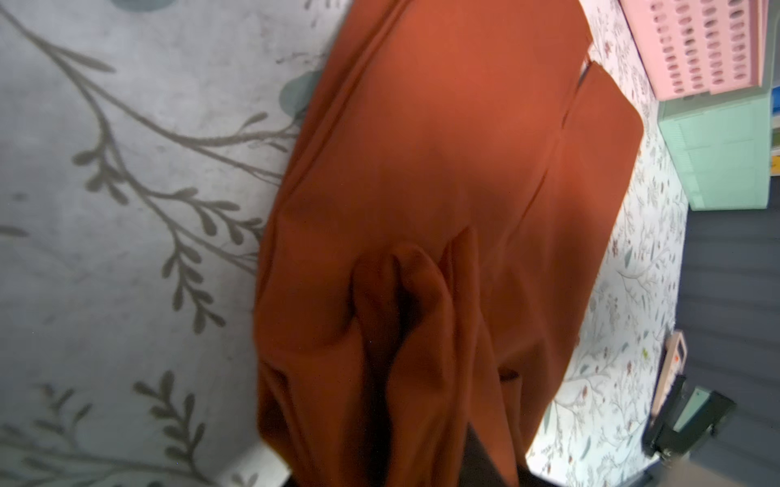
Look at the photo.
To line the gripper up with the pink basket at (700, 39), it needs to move 0.307m to the right.
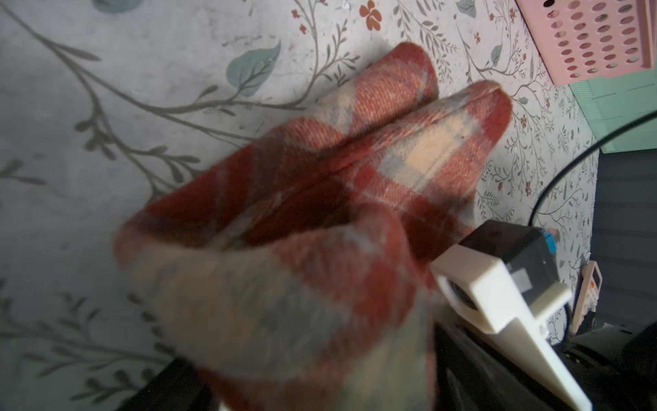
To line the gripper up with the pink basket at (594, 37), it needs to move 0.289m to the right.
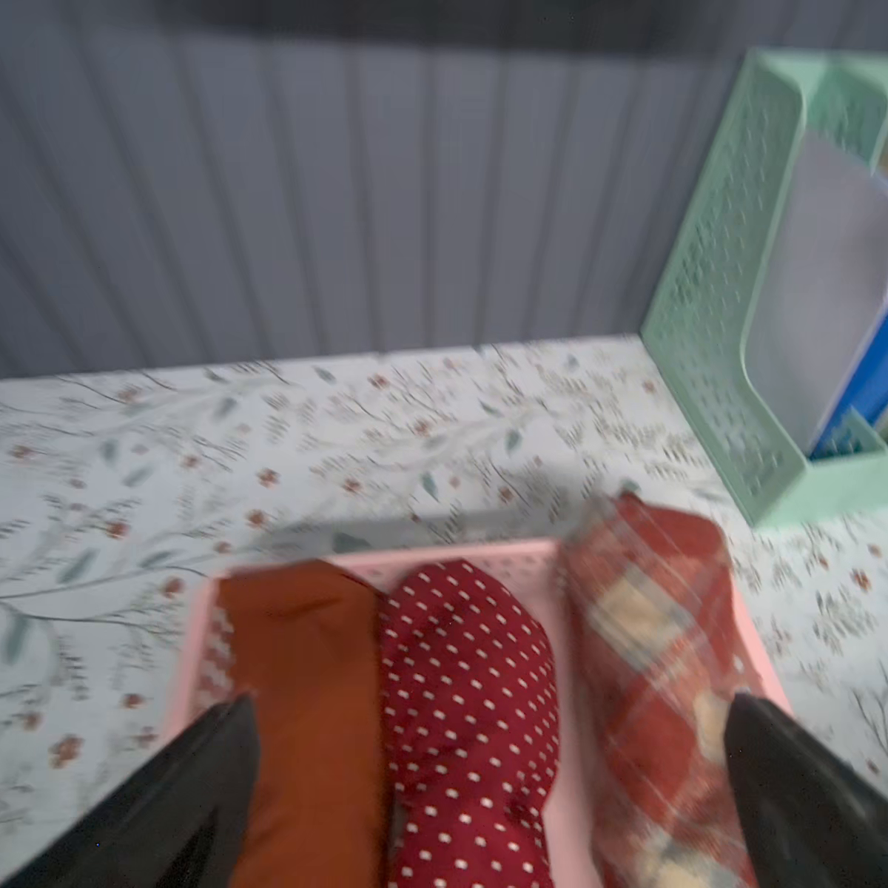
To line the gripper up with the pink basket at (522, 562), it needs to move 0.027m to the right.
